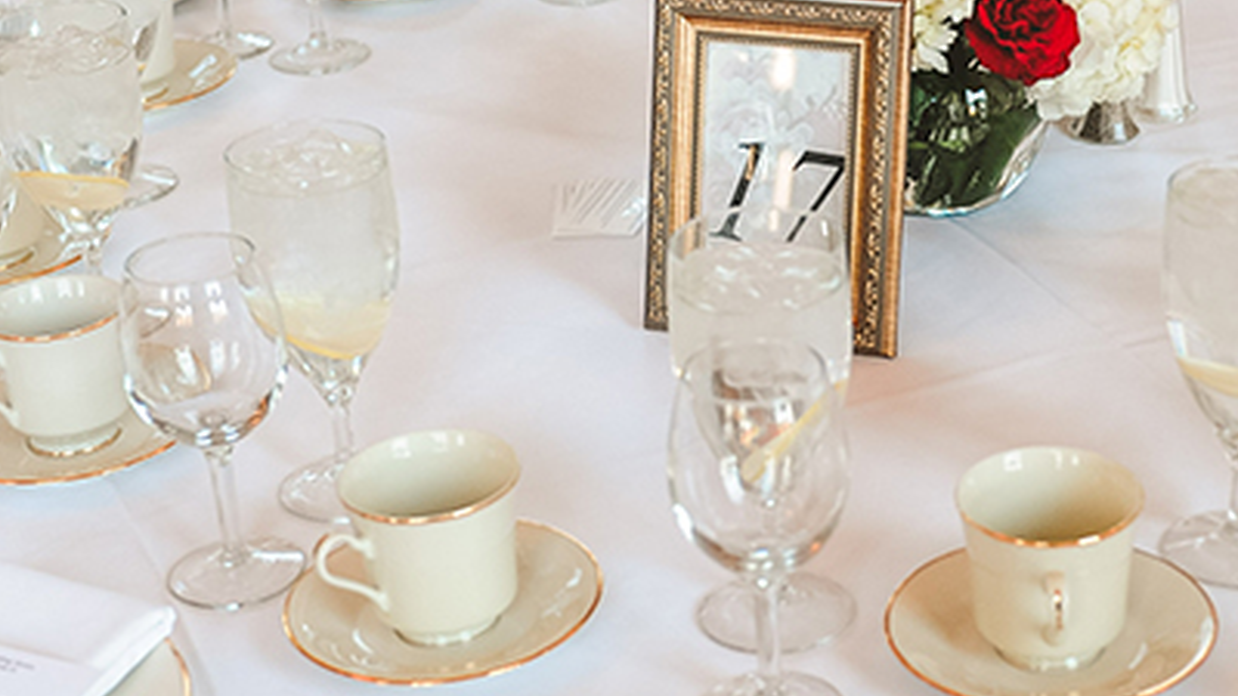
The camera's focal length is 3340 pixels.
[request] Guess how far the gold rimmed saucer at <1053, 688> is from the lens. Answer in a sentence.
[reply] From where the picture was taken, the gold rimmed saucer at <1053, 688> is about 1.425 m away.
